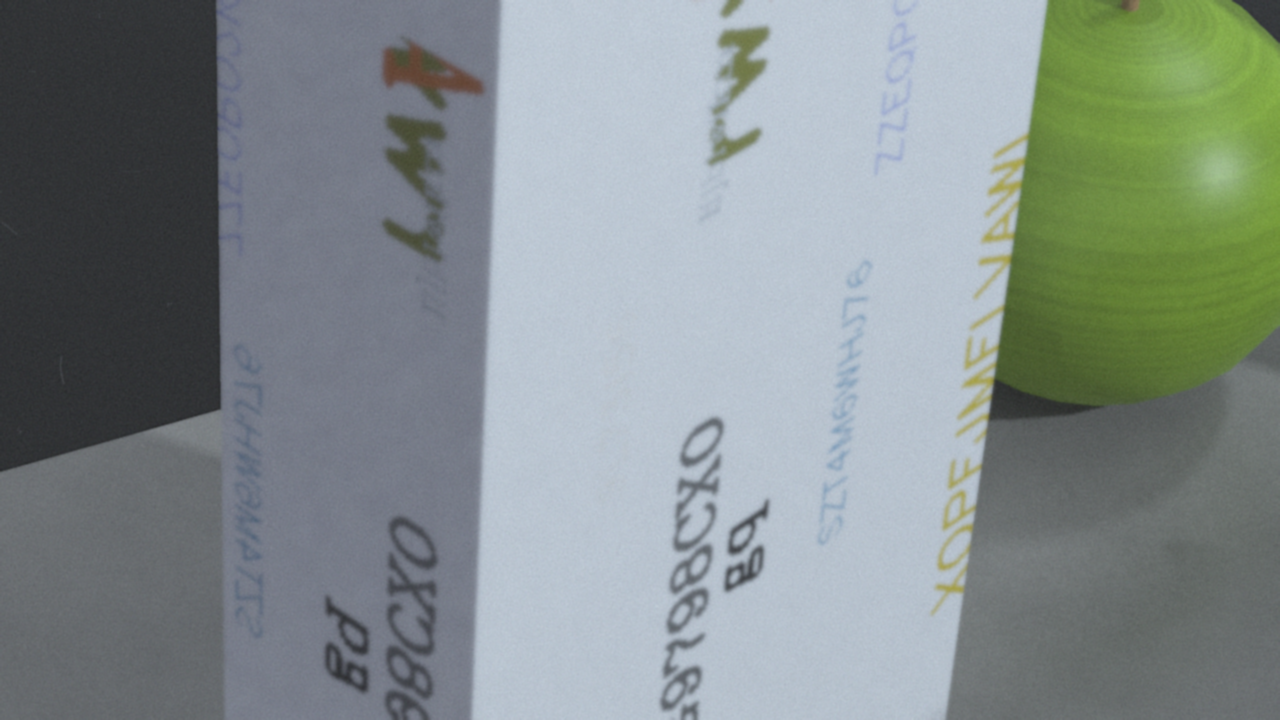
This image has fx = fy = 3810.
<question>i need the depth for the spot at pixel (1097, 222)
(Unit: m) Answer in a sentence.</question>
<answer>I'd say 0.534 m.</answer>
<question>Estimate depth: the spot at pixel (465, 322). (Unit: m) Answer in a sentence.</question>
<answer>The depth is 0.382 m.</answer>
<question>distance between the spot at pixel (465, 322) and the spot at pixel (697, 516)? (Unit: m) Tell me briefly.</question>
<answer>Looks like 0.056 m.</answer>
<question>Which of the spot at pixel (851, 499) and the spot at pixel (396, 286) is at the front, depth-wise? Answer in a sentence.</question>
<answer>The nearer one is the spot at pixel (396, 286).</answer>
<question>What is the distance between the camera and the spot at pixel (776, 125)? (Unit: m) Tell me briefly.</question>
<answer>Looks like 0.403 m.</answer>
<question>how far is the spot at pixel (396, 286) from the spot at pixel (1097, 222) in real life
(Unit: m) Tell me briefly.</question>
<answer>Looks like 0.172 m.</answer>
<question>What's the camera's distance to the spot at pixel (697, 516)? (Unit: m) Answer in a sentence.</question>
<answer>The spot at pixel (697, 516) sits about 0.428 m away.</answer>
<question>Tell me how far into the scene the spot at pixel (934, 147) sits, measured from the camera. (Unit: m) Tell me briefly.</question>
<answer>About 0.431 m from the camera.</answer>
